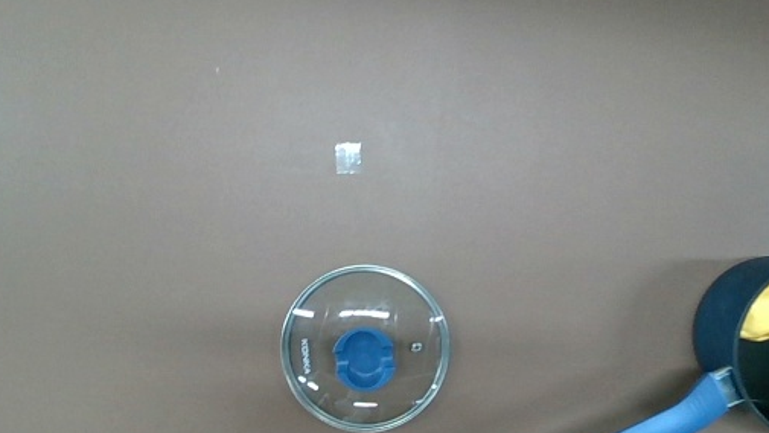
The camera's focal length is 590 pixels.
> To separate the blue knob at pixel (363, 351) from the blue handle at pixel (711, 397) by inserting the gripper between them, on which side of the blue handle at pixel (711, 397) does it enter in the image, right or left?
Left
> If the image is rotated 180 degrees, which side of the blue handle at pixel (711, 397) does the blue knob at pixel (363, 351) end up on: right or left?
Right
